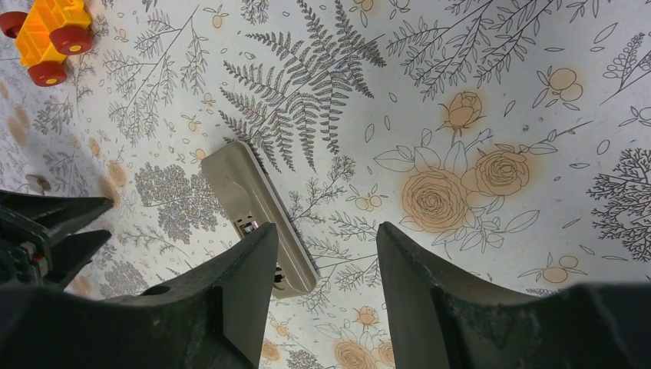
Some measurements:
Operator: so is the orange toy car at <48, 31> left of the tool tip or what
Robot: Yes.
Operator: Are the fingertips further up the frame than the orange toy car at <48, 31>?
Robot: No.
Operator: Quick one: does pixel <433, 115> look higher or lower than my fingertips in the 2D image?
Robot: Higher.
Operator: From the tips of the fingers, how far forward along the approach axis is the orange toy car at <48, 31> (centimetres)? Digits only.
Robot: 20.1
